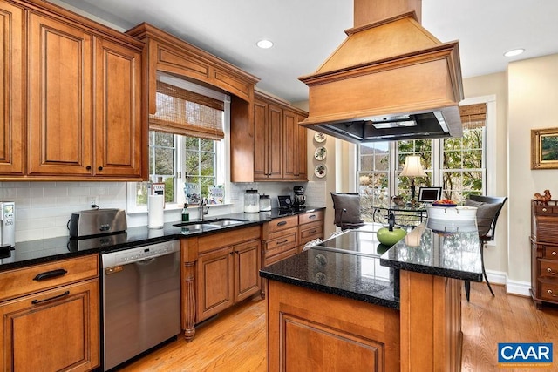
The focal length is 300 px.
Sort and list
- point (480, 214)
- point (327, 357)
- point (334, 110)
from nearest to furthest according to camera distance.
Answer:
point (327, 357) < point (334, 110) < point (480, 214)

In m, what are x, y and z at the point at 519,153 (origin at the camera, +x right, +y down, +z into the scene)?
(2.78, -0.37, 3.45)

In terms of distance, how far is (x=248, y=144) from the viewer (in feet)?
12.1

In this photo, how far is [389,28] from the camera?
1.51 m

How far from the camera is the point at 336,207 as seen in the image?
4223 millimetres

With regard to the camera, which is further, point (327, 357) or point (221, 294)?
point (221, 294)

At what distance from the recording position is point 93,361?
192 centimetres

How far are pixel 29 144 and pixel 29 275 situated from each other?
0.80 meters

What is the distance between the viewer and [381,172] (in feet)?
15.2

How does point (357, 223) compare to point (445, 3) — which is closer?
point (445, 3)

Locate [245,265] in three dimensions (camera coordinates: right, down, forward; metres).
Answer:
(-0.35, 0.83, 3.10)

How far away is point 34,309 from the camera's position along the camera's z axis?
65.7 inches

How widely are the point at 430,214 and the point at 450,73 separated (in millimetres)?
1032

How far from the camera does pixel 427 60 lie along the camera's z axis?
1.33 m

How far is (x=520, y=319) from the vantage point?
289 centimetres

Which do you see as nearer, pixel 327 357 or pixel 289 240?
pixel 327 357

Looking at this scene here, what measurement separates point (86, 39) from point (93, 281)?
1.67 meters

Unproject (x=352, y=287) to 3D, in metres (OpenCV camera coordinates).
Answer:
(0.29, 0.41, 1.19)

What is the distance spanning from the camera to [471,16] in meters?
2.52

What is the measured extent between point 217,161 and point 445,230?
268 cm

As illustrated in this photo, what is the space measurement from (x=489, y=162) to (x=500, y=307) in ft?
5.79

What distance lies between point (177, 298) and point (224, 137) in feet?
6.59

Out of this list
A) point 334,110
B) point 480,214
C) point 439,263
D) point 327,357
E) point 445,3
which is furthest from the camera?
point 480,214
